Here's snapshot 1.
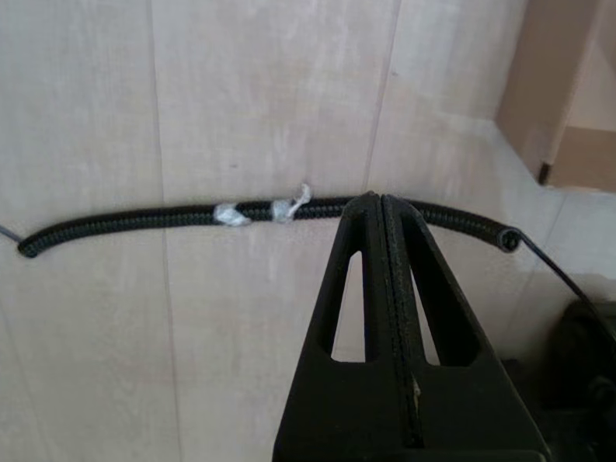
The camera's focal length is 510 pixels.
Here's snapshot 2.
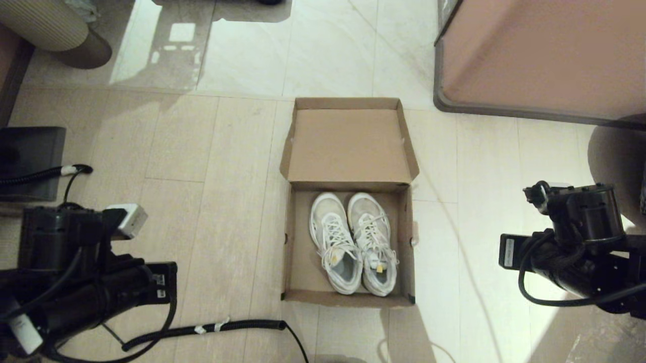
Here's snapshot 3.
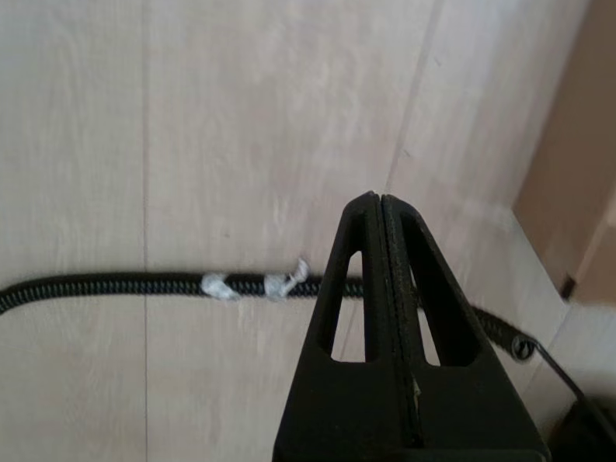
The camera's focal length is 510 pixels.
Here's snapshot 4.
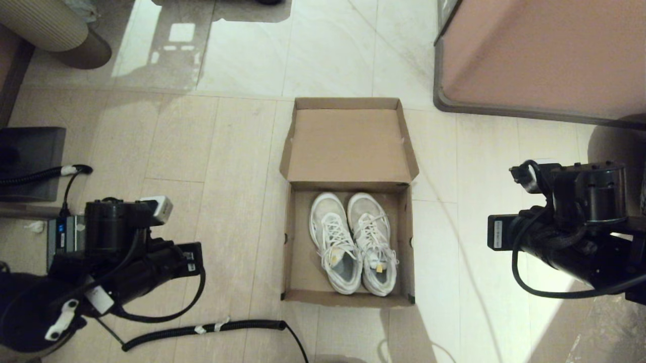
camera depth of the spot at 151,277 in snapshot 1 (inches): 24
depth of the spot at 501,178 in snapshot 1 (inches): 20
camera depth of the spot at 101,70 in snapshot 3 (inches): 16
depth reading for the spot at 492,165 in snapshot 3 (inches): 16
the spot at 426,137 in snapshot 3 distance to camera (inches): 16
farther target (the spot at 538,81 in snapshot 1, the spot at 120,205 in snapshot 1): spot at 120,205 in snapshot 1
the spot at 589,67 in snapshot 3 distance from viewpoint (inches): 13
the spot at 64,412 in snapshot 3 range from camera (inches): 25
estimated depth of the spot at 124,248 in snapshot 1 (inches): 23
